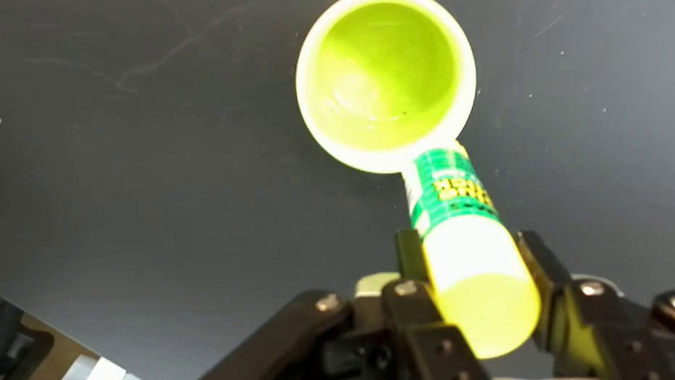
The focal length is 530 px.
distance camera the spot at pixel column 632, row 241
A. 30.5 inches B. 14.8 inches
B. 14.8 inches
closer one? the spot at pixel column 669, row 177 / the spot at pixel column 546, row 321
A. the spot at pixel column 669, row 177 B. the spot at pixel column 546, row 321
B. the spot at pixel column 546, row 321
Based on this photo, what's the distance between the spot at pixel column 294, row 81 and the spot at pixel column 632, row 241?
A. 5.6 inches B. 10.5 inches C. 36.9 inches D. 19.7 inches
B. 10.5 inches
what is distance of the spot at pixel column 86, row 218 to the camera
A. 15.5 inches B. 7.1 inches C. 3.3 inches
A. 15.5 inches
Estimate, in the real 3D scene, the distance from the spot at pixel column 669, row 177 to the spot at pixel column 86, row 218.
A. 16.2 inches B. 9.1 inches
A. 16.2 inches
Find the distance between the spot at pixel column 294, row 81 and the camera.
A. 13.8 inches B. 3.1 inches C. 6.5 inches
A. 13.8 inches
